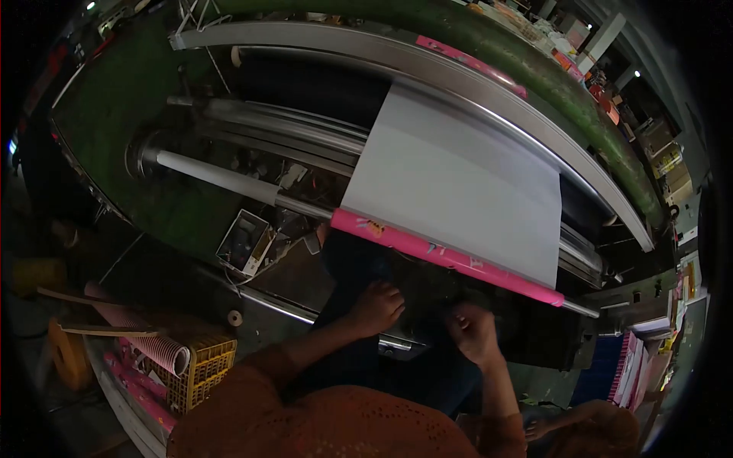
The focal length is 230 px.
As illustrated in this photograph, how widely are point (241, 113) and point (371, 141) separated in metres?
0.275

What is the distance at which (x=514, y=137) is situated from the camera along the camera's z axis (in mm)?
400

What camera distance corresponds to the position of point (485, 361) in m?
0.288

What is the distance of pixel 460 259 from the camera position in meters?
0.319

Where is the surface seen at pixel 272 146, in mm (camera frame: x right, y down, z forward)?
(-155, -155, 377)

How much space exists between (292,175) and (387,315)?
0.831 metres

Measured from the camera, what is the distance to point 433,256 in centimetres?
31.8

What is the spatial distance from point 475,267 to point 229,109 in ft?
1.810

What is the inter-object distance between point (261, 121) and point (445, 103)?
1.199ft

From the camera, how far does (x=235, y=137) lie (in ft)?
1.231

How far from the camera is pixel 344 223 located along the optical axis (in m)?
0.315

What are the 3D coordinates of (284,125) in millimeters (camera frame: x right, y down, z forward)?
(-138, -198, 385)

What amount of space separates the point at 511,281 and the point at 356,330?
0.281m

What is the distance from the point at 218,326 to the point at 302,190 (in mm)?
741

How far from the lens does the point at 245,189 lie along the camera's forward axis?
0.321 meters

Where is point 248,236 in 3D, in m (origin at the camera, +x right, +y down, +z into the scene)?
(-0.419, 0.014, 0.814)

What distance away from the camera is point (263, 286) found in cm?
97.7

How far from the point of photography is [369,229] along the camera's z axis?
315 mm
